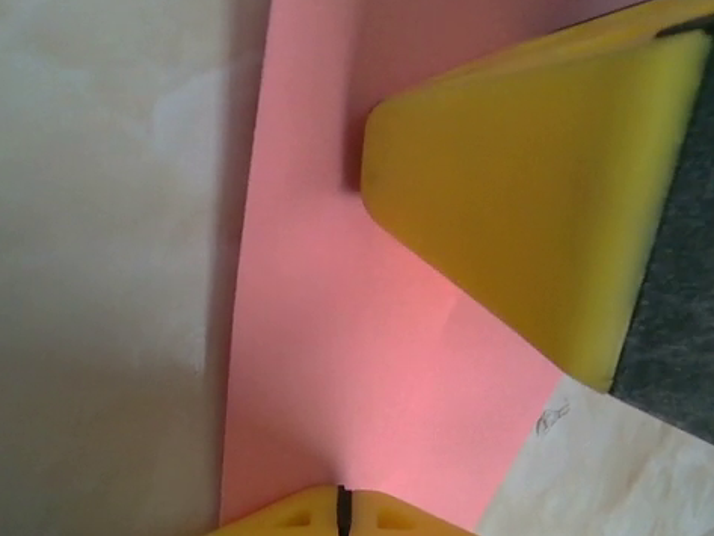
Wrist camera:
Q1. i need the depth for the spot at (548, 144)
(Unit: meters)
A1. 0.059 meters

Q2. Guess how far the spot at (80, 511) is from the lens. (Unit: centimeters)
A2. 6.6 centimeters

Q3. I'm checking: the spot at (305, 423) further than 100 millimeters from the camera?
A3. no

